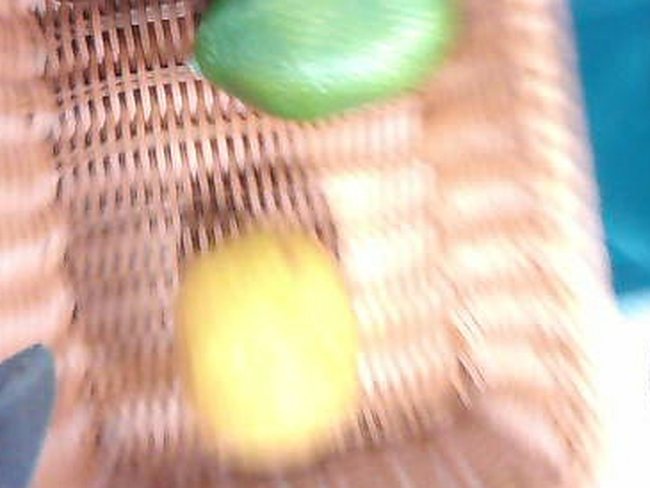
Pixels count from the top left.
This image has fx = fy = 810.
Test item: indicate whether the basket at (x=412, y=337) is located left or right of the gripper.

right

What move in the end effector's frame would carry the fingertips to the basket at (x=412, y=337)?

right 0.7 inches; down 3.6 inches; forward 5.9 inches

